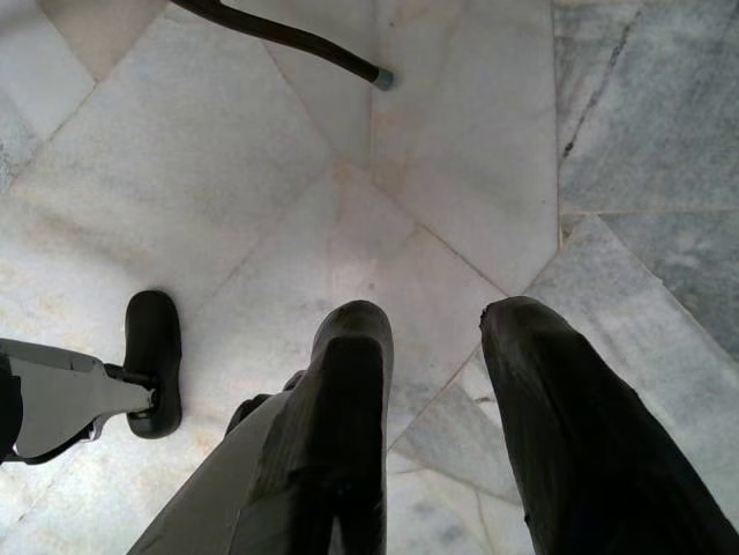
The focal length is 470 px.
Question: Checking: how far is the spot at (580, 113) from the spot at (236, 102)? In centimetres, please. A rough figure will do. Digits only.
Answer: 48

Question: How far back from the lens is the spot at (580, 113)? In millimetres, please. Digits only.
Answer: 650

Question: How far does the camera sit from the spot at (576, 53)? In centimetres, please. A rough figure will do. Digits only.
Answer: 65

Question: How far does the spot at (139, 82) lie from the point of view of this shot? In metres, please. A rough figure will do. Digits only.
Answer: 0.66

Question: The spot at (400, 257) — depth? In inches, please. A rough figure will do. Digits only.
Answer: 26

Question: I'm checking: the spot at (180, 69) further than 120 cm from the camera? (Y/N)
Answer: N

